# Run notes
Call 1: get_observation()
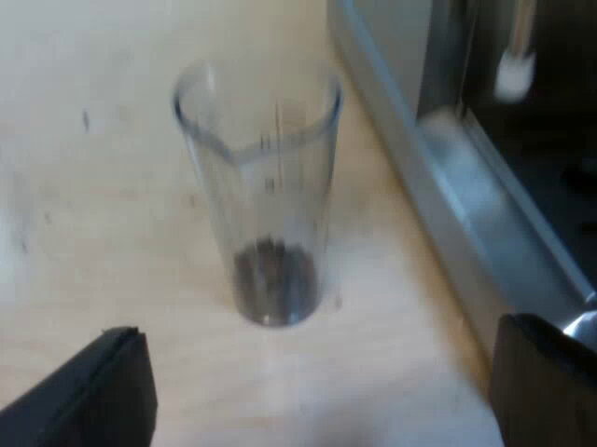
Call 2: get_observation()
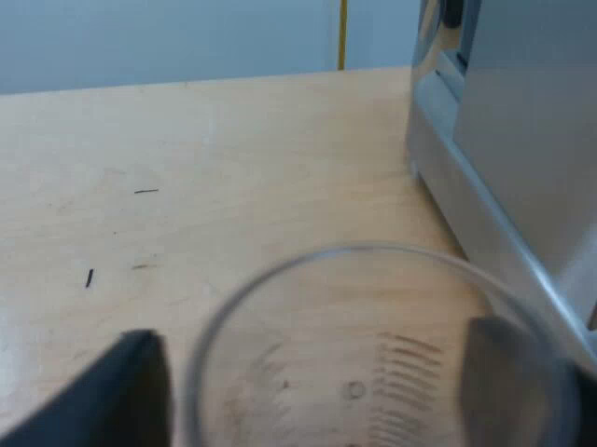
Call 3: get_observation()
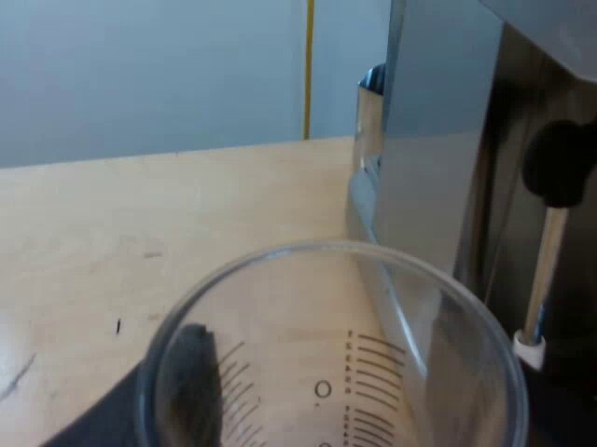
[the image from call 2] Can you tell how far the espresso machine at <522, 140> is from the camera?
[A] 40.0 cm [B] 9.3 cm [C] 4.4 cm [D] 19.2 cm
D
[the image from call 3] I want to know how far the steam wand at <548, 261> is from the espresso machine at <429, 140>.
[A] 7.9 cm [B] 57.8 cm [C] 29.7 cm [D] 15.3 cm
A
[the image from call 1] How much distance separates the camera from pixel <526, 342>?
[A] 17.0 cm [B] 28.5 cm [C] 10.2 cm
C
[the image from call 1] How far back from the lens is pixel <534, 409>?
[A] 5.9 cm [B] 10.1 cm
B
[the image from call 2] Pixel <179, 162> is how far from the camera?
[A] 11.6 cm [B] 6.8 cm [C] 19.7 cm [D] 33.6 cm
D
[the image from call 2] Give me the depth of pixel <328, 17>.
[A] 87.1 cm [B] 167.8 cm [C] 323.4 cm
A
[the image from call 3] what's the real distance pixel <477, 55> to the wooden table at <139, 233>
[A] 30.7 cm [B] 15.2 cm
A
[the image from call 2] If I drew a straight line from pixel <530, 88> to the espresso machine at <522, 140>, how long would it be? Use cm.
1.7 cm
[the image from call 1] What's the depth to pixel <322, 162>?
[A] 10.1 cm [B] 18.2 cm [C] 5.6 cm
B
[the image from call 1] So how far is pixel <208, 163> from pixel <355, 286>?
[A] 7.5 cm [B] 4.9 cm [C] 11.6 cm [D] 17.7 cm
C
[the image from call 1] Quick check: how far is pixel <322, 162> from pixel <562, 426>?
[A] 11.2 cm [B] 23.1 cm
A
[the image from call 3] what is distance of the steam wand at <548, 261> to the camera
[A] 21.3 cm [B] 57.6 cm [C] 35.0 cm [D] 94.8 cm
A
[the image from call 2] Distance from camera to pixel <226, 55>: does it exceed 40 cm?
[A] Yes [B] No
A
